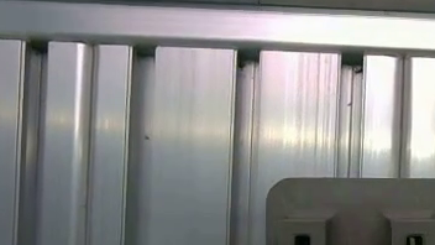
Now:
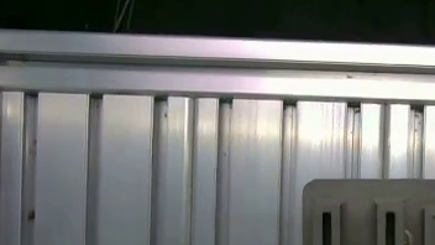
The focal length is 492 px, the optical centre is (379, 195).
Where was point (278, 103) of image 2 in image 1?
[229, 54]
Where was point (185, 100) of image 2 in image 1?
[79, 48]
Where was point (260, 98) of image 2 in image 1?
[200, 46]
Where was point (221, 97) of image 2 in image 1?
[137, 43]
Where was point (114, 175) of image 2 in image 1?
out of view
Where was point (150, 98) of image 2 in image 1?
[19, 44]
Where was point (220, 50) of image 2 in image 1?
out of view
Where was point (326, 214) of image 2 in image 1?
[302, 238]
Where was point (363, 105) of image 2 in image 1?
[369, 59]
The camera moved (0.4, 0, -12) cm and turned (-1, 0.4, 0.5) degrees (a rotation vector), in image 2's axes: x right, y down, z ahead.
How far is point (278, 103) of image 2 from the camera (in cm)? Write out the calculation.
In image 1: (229, 54)
Lens distortion: small
Corrected for the turn = (229, 54) rotated by (1, -0.4, -0.5) degrees = (223, 46)
Disparity in y = 46 - 103 = -57 px
Pixels from centre = 46 - 195 = -149 px
Depth = (focal length * move down - pixels from centre * move ahead) / disparity = (492 * 0 - (-149) * (-12)) / (-57) = (0 - 1788) / (-57) = -1788 / (-57) = 31.4 cm
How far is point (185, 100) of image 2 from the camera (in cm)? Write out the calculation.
In image 1: (79, 48)
Lens distortion: too large to triangulate
Estimated depth ≈ 30.3 cm
